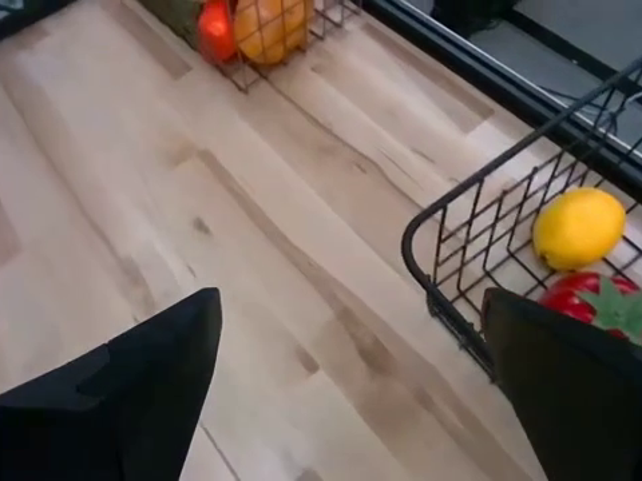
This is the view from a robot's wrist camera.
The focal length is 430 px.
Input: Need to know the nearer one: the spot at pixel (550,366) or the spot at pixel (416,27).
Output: The spot at pixel (550,366)
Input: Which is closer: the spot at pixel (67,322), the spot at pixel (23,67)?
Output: The spot at pixel (67,322)
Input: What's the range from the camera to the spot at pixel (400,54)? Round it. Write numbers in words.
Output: Forty-four centimetres
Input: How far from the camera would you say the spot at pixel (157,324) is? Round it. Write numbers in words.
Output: Eight centimetres
